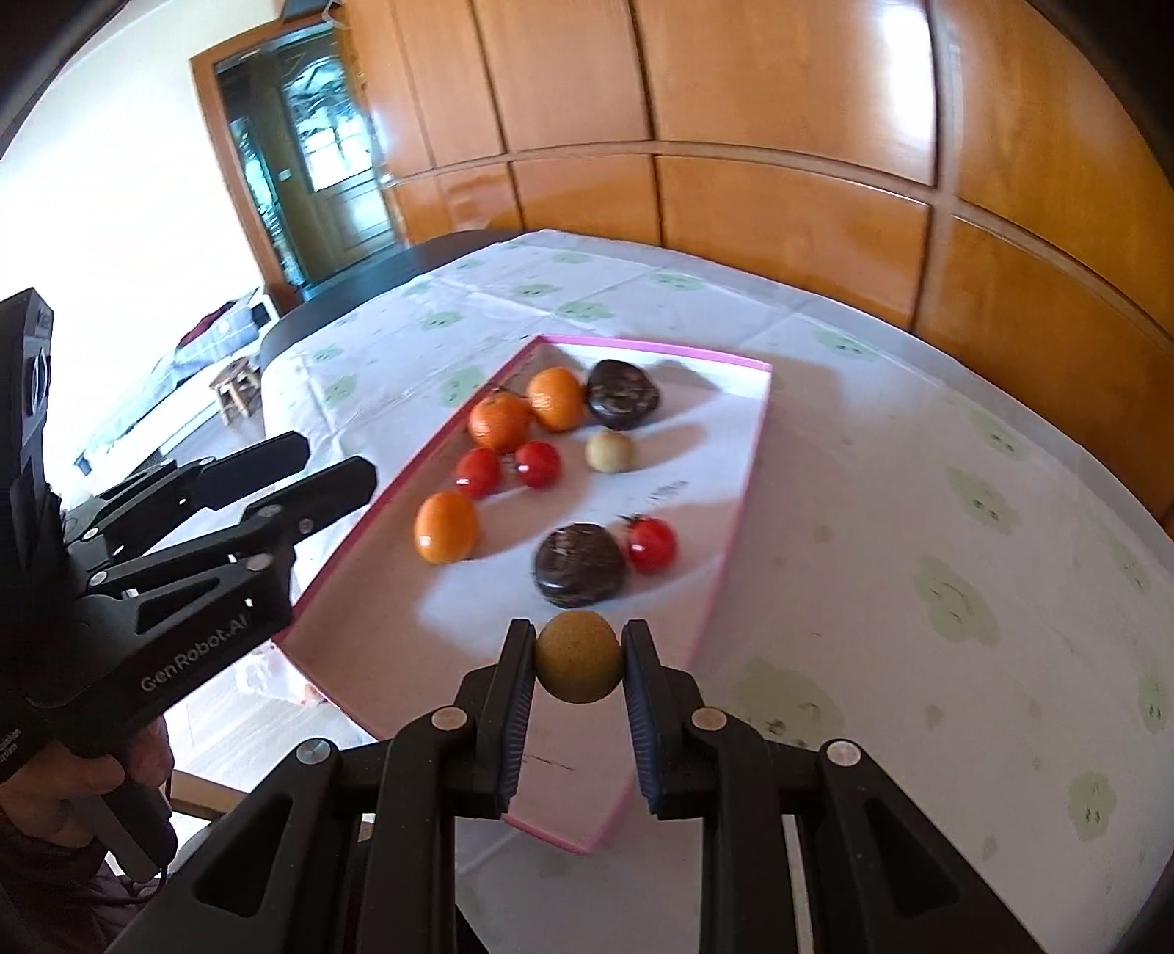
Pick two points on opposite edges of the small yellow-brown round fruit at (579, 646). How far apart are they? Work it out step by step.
Actual size ≈ 2.5 cm
Edges: (579, 610), (579, 704)
Apparent size = 704 − 610 = 94 px
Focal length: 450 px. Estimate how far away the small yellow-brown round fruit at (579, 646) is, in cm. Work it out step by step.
Distance from the camera = focal length × actual size ÷ apparent size = 450 × 2.5 ÷ 94 = 12.0 cm
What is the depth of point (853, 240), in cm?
35.4
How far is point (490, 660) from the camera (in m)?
0.20
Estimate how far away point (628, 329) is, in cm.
39.3
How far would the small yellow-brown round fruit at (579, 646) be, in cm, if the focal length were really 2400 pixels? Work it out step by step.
Distance from the camera = focal length × actual size ÷ apparent size = 2400 × 2.5 ÷ 94 = 63.8 cm
